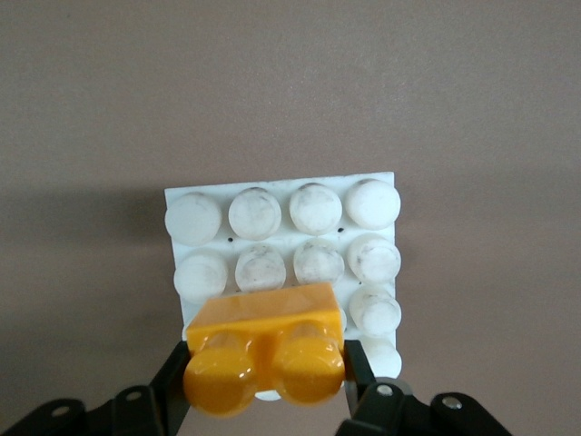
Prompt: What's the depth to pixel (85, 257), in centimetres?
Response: About 19.8 cm

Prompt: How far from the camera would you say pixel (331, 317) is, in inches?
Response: About 5.5 in

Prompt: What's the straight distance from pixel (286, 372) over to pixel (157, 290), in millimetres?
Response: About 114 mm

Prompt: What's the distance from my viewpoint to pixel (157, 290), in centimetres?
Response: About 20.6 cm

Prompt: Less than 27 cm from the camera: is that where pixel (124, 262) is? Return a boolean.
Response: True

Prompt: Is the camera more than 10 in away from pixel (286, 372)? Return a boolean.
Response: False

